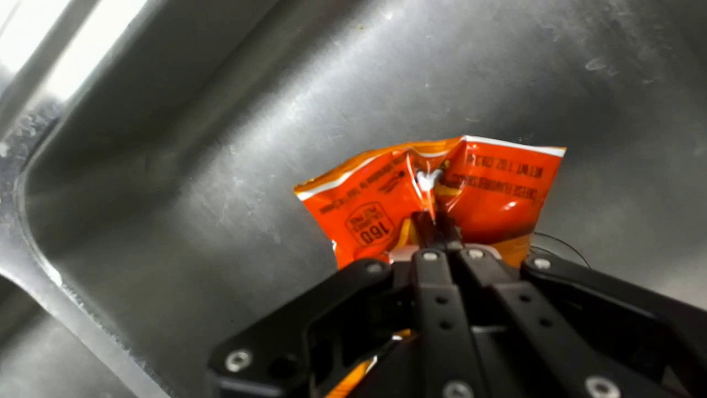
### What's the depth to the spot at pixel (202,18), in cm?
20.8 cm

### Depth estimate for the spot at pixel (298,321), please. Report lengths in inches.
3.8 in

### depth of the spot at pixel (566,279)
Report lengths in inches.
4.3 in

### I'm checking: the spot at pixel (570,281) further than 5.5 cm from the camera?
Yes

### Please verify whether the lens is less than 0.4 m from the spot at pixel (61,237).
Yes

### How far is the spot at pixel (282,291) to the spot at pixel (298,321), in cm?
26.4 cm

